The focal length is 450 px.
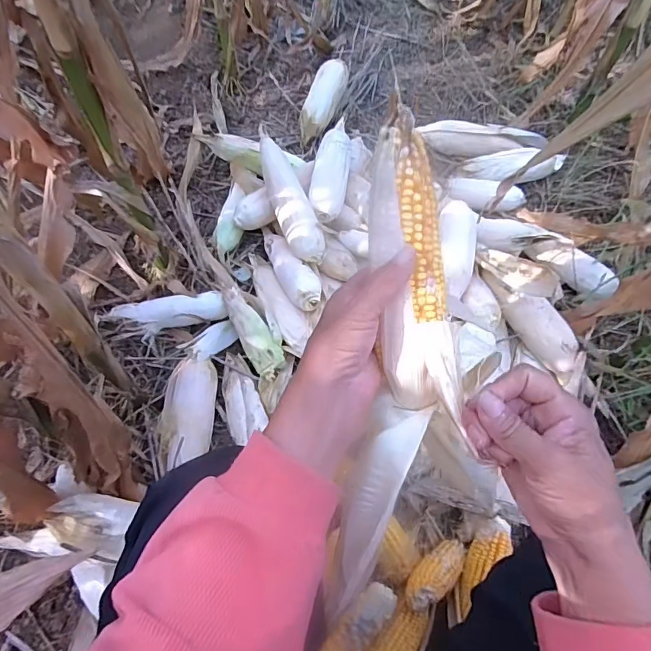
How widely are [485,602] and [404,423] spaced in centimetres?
21.1

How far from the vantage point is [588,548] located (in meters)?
0.264

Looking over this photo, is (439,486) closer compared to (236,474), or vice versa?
(236,474)

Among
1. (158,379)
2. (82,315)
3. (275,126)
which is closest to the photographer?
(82,315)

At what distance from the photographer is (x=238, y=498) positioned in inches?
10.91

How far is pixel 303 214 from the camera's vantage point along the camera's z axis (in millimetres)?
766

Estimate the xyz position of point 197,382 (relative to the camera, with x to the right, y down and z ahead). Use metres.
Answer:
(-0.199, 0.089, 0.698)

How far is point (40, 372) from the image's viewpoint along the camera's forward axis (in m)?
0.387

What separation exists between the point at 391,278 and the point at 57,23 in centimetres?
47.1

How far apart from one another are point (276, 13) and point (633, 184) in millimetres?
962

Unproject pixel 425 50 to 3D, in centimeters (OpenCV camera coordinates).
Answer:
(26.0, -71.7, 117.3)

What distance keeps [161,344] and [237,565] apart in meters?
0.581

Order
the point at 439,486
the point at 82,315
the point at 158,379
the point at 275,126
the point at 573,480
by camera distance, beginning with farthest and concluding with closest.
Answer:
1. the point at 275,126
2. the point at 158,379
3. the point at 439,486
4. the point at 82,315
5. the point at 573,480

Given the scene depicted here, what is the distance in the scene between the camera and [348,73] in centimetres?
105.1

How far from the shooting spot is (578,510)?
266mm

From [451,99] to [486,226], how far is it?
452mm

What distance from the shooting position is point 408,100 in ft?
3.572

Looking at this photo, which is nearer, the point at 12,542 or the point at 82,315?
the point at 82,315

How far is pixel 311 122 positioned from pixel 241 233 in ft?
0.992

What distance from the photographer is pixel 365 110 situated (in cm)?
103.3

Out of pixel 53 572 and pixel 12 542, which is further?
pixel 12 542

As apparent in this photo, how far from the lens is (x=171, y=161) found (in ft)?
3.186

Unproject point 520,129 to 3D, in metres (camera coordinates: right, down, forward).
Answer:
(0.420, -0.422, 0.969)
